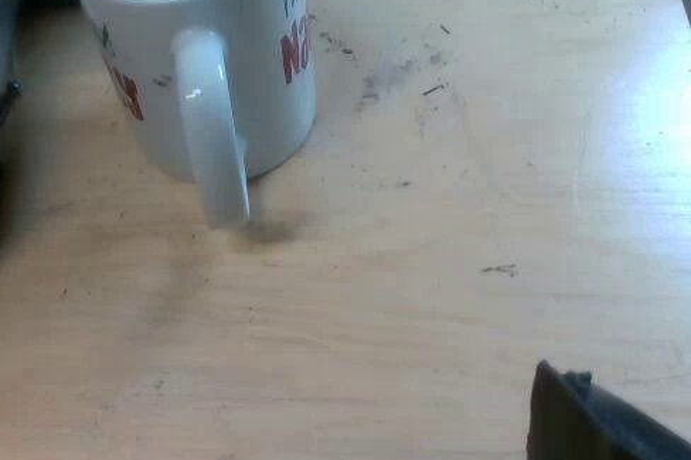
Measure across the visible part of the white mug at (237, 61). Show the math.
Physical size ≈ 7.8 cm
Opposite edges: (111, 74), (311, 54)
Apparent size = sqrt((311 - 111)^2 + (74 - 54)^2) = 201 px
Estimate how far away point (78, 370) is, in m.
0.322
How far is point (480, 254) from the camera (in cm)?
32.4
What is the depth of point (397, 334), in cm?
31.1
